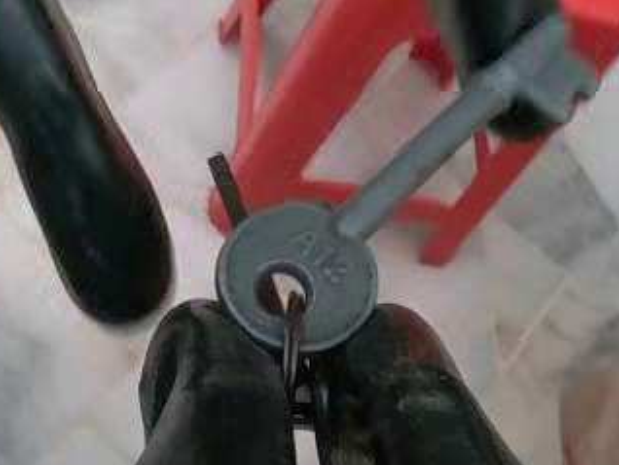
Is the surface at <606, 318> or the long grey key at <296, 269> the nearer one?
Pretty sure it's the long grey key at <296, 269>.
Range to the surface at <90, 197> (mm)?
Its depth is about 107 millimetres.
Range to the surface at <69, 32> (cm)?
The surface at <69, 32> sits about 11.3 centimetres away.
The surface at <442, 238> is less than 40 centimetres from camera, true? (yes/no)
No
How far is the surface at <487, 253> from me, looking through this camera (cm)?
About 105.0 centimetres.
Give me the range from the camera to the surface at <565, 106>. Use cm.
I'd estimate 10.7 centimetres.
